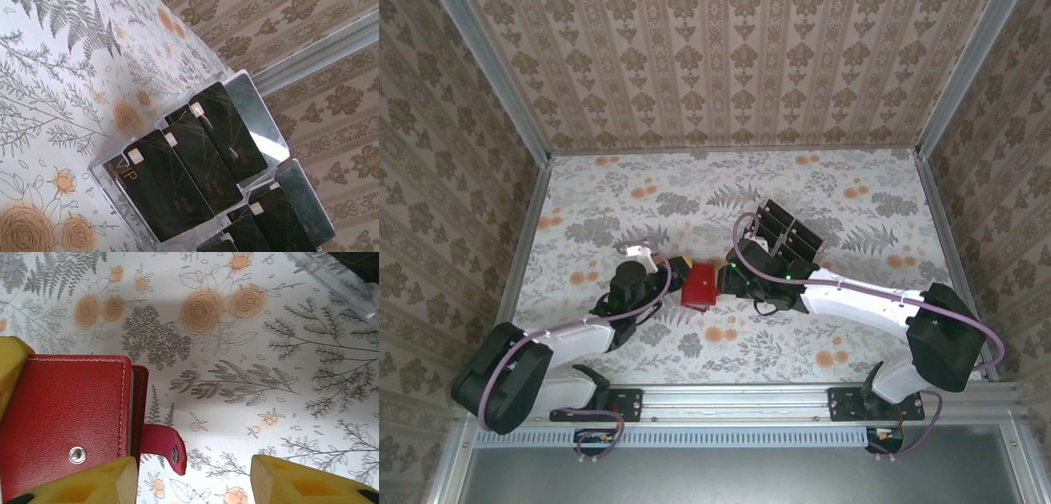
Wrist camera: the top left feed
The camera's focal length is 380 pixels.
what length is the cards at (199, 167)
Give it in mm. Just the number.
88

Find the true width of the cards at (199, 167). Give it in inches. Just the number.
1.0

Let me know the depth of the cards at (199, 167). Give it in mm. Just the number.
300

